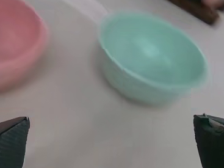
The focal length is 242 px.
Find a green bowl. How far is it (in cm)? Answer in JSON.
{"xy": [151, 63], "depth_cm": 33.5}
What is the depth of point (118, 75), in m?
0.253
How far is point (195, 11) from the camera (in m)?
0.500
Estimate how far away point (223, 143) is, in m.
0.077
